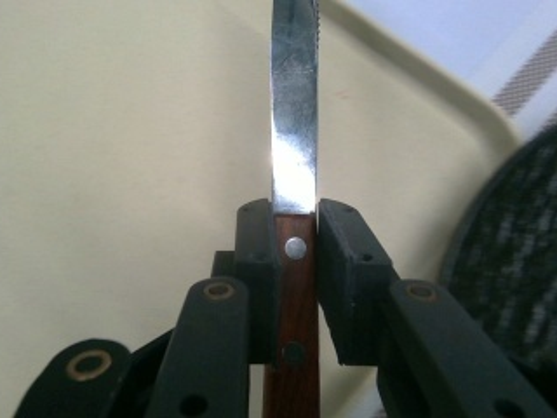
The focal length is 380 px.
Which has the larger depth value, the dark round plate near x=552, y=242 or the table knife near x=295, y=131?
the dark round plate
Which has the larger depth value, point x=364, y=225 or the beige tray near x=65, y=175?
the beige tray near x=65, y=175
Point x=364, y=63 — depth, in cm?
17.3 cm
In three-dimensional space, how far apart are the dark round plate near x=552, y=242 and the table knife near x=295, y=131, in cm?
10.5 cm
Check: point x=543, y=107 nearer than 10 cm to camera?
no
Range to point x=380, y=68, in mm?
173 mm
